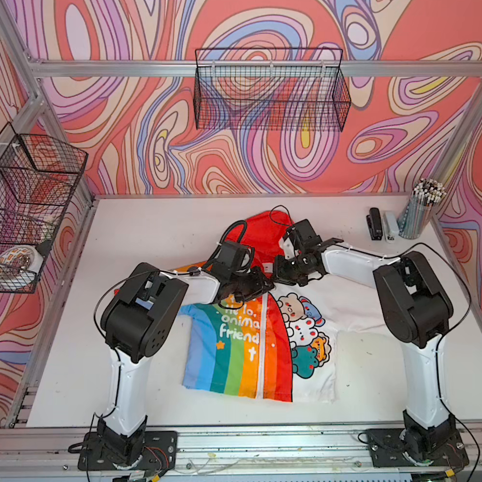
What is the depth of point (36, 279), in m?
0.67
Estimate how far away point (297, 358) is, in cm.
86.3
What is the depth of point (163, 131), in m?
1.08
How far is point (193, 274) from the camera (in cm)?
69.8
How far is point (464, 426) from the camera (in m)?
0.66
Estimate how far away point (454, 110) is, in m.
1.03
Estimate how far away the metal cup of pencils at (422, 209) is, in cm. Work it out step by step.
Endpoints: (410, 239), (433, 179)
Real span ≈ 19.8 cm
Span in the image = sqrt((433 - 410)^2 + (239 - 179)^2) = 64 px
Focal length ≈ 360 px
Depth = focal length * real span / span in the image = 360 * 19.8 / 64 = 111.4 cm
